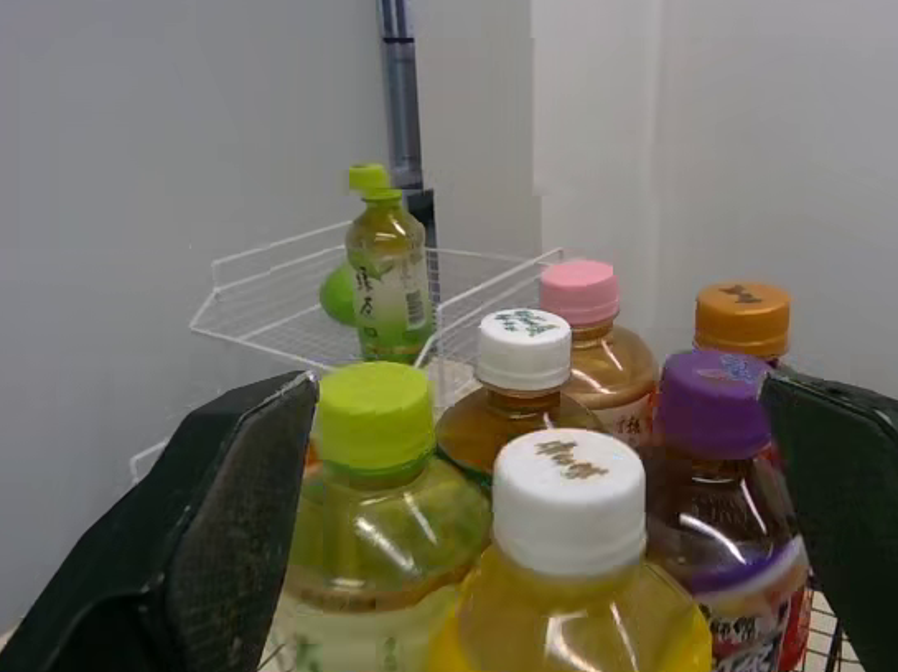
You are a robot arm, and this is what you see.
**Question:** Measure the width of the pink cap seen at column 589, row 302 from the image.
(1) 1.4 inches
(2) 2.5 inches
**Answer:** 1

